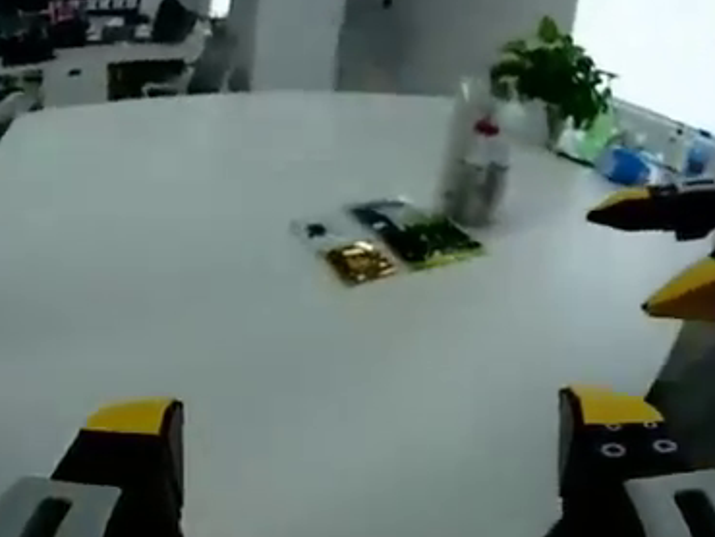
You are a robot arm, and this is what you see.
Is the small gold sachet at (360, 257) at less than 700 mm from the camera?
yep
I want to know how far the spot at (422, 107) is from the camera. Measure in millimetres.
1242 mm
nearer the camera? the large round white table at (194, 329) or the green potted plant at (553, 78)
the large round white table
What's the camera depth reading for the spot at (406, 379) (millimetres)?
289 mm
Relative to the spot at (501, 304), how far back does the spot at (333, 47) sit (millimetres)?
2409 mm
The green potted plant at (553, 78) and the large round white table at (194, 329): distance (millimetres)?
1084 mm
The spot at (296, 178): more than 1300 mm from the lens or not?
nope
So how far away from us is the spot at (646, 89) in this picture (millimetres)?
1748 mm
